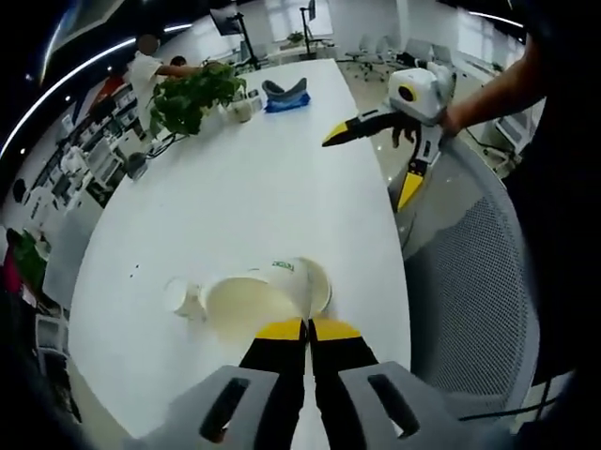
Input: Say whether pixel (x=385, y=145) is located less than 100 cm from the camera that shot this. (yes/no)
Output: No.
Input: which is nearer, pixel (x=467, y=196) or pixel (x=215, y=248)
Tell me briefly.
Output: Pixel (x=467, y=196), I think.
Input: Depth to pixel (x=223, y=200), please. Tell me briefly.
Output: Close to 43.9 cm.
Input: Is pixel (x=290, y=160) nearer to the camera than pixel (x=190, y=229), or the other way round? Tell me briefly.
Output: Pixel (x=190, y=229) is the nearer one.
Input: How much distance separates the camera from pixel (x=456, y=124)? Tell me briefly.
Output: 20.3 cm, roughly.
